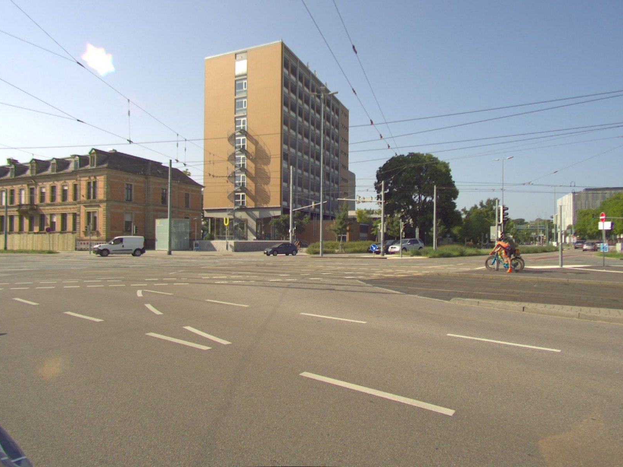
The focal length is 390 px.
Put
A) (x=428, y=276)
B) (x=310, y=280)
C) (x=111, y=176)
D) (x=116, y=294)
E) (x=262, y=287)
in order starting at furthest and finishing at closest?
(x=111, y=176)
(x=428, y=276)
(x=310, y=280)
(x=262, y=287)
(x=116, y=294)

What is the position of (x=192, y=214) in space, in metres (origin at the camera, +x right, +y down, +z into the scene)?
(-20.97, -3.33, 67.66)

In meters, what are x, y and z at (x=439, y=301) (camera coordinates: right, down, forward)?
(3.27, 1.70, 10.11)

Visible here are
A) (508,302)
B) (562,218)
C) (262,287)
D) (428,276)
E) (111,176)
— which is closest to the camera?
(508,302)

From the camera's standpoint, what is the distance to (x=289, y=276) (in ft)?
55.4

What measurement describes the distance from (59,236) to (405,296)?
50.6 metres

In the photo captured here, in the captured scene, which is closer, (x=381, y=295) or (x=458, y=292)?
(x=381, y=295)

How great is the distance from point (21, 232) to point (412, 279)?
6717cm

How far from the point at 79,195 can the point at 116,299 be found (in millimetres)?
52508

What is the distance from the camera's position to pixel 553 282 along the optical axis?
50.9ft

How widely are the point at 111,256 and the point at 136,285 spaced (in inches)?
956

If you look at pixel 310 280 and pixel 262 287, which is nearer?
pixel 262 287

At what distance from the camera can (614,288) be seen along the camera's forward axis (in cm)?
1370

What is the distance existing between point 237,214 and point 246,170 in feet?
28.2

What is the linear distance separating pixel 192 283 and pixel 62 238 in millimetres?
43391

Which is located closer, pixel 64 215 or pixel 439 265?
pixel 439 265

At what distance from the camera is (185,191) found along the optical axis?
65966 mm

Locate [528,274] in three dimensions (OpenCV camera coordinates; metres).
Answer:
(10.20, 1.88, 18.79)

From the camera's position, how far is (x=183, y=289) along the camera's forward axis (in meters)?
11.9

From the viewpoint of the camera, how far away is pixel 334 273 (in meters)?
19.0

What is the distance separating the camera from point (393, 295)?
443 inches

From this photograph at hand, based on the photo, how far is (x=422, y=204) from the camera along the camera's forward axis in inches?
2987

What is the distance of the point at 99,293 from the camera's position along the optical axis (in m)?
10.9
